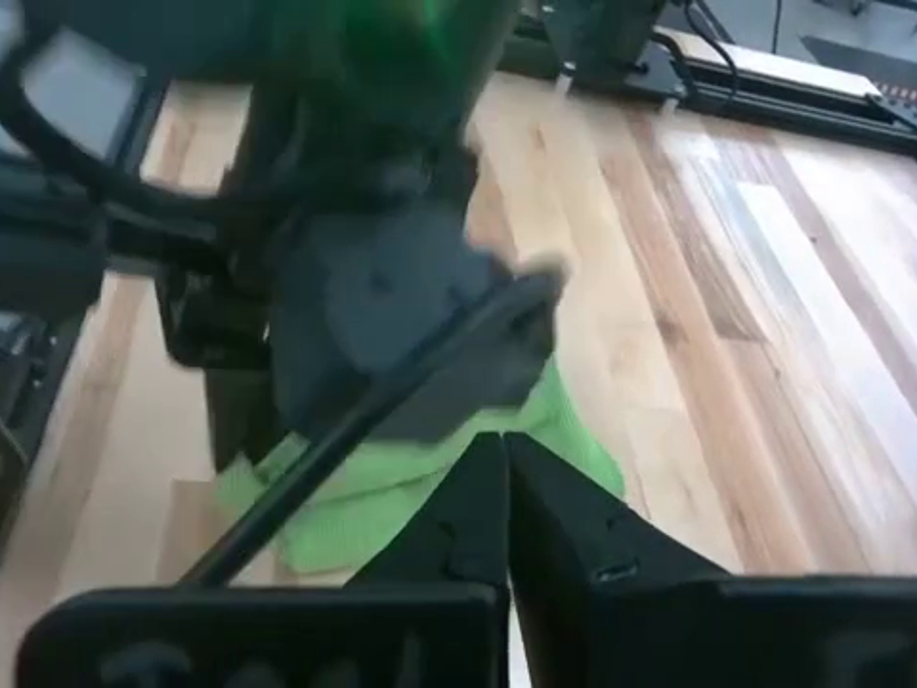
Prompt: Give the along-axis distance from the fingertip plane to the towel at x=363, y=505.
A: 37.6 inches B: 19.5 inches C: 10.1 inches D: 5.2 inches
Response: D

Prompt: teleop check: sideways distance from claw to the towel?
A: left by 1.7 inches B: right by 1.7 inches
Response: A

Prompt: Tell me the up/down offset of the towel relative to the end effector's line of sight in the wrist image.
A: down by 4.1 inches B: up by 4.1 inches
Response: A

